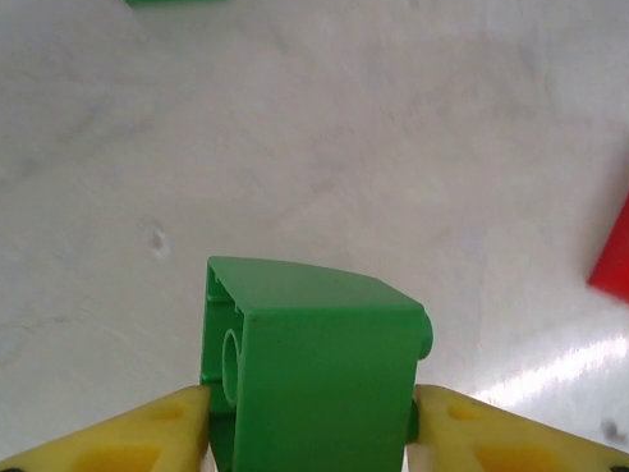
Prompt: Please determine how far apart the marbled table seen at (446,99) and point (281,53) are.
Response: Straight line: 2.1in.

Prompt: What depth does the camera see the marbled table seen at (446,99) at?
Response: The marbled table seen at (446,99) sits about 6.1in away.

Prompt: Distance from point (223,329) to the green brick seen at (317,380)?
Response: I get 1.2in.

